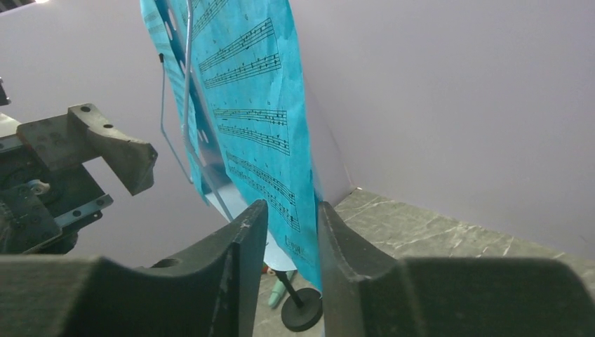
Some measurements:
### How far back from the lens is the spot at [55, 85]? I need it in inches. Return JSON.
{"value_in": 27.6}

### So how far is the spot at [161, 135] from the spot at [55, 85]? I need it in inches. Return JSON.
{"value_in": 9.9}

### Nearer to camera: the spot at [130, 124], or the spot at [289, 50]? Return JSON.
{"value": "spot at [289, 50]"}

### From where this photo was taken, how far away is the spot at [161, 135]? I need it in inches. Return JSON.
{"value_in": 32.2}

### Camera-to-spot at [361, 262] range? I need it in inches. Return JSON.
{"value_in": 2.9}

